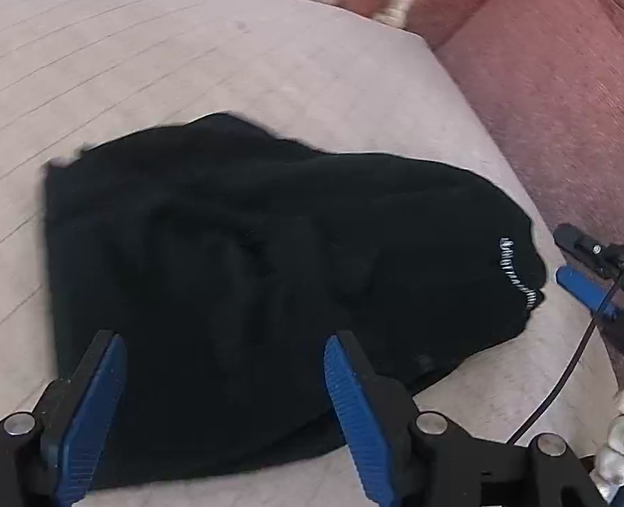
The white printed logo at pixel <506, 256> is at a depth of 32.1 centimetres.
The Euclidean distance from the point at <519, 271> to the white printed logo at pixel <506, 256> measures 1.9 centimetres.
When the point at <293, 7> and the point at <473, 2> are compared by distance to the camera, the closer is the point at <293, 7>.
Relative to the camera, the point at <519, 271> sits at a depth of 32.4 centimetres.
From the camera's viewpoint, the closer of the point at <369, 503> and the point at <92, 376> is the point at <92, 376>.
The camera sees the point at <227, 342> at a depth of 20.1 centimetres.
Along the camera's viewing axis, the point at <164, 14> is 36.7 centimetres out.
